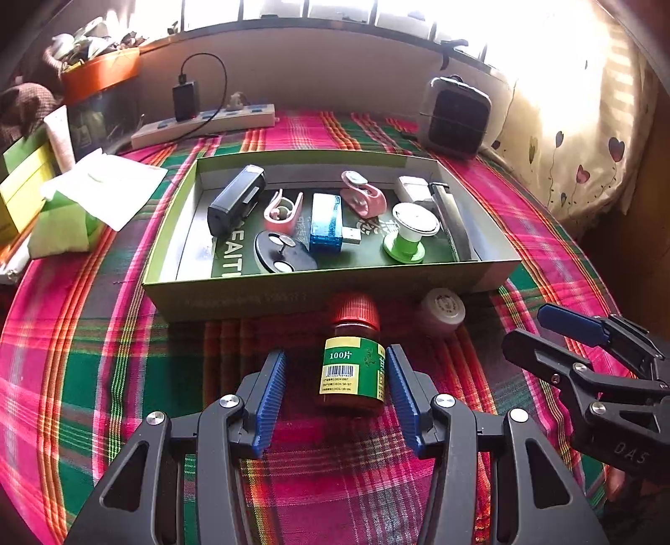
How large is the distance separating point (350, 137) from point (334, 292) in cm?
31.5

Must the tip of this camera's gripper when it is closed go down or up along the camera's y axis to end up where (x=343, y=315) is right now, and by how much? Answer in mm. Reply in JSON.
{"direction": "up", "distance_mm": 21}

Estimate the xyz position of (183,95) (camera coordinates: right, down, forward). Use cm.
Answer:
(-24.4, -30.5, 27.8)

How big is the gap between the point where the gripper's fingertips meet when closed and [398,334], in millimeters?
42

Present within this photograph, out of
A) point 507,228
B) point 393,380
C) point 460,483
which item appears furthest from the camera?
point 507,228

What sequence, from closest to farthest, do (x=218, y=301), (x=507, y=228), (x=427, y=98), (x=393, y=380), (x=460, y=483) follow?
(x=460, y=483) < (x=393, y=380) < (x=218, y=301) < (x=507, y=228) < (x=427, y=98)

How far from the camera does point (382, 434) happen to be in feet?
0.360

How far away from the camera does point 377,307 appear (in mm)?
157

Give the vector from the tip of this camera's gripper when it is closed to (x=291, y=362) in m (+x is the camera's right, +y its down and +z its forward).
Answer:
(-0.022, 0.005, -0.002)

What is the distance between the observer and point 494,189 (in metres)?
0.318

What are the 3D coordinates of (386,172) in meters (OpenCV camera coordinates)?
(0.053, -0.114, 0.241)

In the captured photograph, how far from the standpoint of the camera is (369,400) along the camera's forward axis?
0.309ft

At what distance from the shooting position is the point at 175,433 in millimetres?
61

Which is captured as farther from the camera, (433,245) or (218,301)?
(433,245)

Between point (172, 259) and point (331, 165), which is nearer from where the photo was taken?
point (172, 259)

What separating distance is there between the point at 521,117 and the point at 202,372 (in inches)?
30.53

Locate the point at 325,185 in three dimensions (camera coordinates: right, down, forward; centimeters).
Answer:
(-0.8, -9.5, 23.3)

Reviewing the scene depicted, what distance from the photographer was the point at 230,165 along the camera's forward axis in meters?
0.202

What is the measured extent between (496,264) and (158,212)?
0.926 ft

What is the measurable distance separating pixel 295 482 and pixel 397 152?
0.382 metres

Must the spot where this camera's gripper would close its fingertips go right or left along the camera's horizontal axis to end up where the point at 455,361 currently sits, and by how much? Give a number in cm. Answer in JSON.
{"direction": "right", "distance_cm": 7.4}

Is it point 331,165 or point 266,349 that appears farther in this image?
point 331,165

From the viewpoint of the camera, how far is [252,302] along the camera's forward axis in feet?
0.420

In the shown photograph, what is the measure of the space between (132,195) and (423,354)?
0.285 meters

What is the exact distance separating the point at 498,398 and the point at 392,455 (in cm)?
7.8

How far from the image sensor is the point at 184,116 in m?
0.309

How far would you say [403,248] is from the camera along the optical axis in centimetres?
17.9
